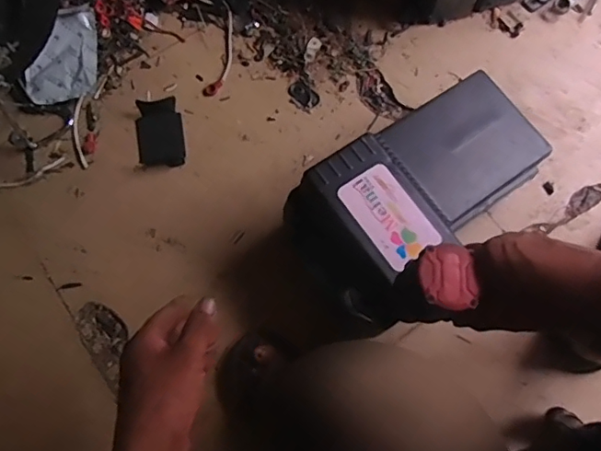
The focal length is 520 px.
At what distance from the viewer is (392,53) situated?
862 mm

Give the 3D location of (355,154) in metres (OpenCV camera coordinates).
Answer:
(0.069, -0.089, 0.648)

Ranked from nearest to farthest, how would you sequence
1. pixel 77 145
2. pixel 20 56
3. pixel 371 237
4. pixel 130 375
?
1. pixel 130 375
2. pixel 371 237
3. pixel 20 56
4. pixel 77 145

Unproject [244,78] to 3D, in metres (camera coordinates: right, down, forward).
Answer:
(-0.092, -0.241, 0.856)

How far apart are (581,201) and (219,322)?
0.58 m

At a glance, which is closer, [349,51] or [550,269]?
[550,269]

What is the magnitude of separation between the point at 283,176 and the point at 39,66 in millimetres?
440

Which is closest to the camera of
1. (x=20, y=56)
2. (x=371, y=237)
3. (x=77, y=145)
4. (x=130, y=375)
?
(x=130, y=375)

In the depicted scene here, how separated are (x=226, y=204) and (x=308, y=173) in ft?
0.69

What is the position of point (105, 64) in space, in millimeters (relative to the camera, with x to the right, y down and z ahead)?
(-319, -262, 852)

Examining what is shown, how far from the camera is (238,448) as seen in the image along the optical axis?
0.73 meters

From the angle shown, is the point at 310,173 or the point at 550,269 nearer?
the point at 550,269

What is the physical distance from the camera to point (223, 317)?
0.76 meters

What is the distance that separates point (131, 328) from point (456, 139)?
0.53m

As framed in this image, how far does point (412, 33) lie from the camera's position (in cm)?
87.0

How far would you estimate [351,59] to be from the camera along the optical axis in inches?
33.88

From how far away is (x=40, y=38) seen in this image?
745 mm

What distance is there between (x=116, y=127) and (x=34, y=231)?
20.2 centimetres

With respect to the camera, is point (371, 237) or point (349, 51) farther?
point (349, 51)

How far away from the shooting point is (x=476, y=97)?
2.333 ft

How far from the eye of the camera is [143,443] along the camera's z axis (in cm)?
36.9

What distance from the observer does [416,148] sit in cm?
68.9

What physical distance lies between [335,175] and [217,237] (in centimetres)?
24.0
